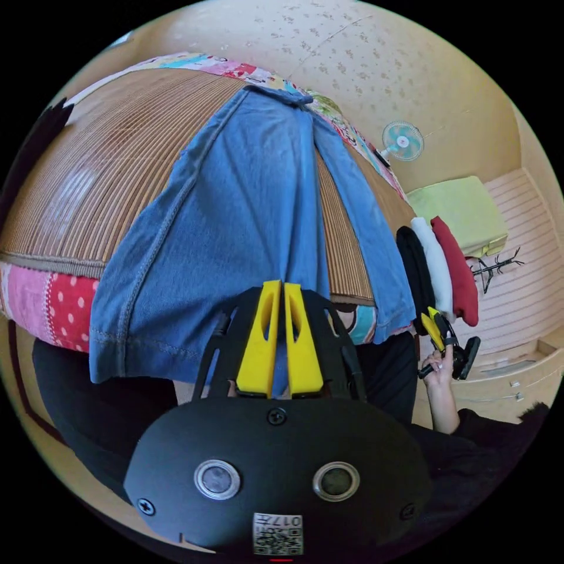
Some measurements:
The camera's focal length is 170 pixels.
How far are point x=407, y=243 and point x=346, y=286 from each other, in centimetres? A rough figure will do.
42 cm

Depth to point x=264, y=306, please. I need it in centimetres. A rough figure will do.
10 cm

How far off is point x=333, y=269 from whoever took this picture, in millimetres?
226 mm

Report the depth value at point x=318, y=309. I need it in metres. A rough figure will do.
0.10 m

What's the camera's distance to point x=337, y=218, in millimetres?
267 mm

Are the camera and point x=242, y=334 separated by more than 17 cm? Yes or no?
no

